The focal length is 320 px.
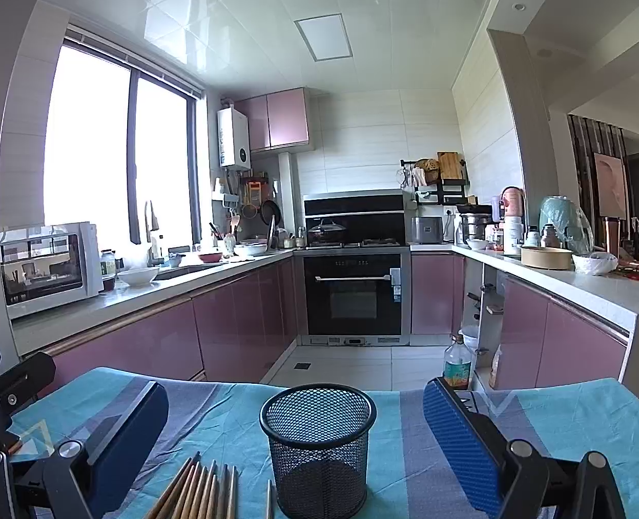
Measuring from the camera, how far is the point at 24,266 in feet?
1.923

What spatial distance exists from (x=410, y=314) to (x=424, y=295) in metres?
0.177

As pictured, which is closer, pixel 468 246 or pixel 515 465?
pixel 515 465

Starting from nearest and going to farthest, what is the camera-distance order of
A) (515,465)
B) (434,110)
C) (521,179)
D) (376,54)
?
(515,465)
(521,179)
(376,54)
(434,110)

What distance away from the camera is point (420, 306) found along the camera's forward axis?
7.582ft

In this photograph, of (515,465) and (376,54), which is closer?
(515,465)

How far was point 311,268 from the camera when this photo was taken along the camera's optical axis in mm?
2443

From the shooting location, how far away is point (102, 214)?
4.602 feet

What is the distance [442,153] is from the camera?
2.633 m

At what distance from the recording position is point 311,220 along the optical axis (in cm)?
283.1

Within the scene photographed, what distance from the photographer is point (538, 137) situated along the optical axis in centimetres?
140.7

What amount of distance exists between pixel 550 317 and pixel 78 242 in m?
1.456

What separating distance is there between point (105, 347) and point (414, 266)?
205.4cm

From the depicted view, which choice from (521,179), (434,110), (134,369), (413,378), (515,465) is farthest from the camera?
(434,110)

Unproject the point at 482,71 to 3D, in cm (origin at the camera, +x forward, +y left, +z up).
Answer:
(168.1, -114.2, 133.0)

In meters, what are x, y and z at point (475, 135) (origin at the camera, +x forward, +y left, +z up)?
(2.197, -1.266, 1.032)

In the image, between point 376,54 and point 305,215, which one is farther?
point 305,215

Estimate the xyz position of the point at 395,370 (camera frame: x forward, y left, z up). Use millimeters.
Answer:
(1976, -522, -728)

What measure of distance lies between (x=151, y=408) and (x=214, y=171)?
8.414ft

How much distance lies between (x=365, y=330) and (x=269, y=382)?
0.895m

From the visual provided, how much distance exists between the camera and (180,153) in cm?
219.8

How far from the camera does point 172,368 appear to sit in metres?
0.969

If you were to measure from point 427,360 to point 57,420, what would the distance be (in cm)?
218.4
